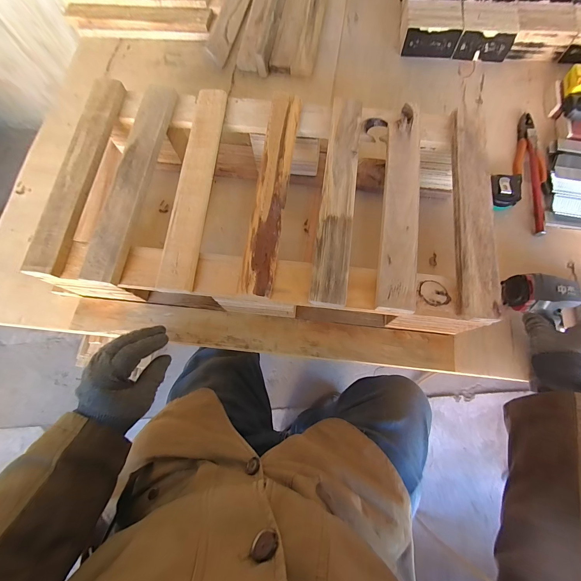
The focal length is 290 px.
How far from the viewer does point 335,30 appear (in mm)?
722

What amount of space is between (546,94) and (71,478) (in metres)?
1.054

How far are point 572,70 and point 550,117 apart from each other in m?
0.084

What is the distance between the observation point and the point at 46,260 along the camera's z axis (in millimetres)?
411

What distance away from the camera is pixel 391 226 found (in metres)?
0.403

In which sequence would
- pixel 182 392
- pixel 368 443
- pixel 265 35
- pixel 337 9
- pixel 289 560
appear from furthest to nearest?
pixel 337 9
pixel 265 35
pixel 182 392
pixel 368 443
pixel 289 560

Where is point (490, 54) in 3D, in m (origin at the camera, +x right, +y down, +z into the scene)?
(0.446, -0.523, 0.648)

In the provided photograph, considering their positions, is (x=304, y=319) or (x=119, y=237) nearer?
(x=119, y=237)

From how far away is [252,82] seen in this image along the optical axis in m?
0.687

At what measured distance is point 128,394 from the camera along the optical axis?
353 mm

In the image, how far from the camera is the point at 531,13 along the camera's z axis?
2.049 feet

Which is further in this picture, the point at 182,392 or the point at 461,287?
the point at 182,392

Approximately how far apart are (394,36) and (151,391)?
925 mm

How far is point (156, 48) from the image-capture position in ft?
2.400

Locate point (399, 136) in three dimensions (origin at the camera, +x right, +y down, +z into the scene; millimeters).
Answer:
(171, -237, 452)

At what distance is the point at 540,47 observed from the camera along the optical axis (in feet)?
2.074

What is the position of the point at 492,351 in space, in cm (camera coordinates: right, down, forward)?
(35.1, 10.8, 48.0)

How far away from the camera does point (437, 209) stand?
56.6 cm

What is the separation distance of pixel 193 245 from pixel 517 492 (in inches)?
20.36

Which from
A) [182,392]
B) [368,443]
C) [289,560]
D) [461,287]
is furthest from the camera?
[182,392]

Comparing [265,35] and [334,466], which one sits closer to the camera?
[334,466]

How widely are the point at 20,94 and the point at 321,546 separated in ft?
6.512

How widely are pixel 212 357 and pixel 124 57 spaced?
2.433 ft
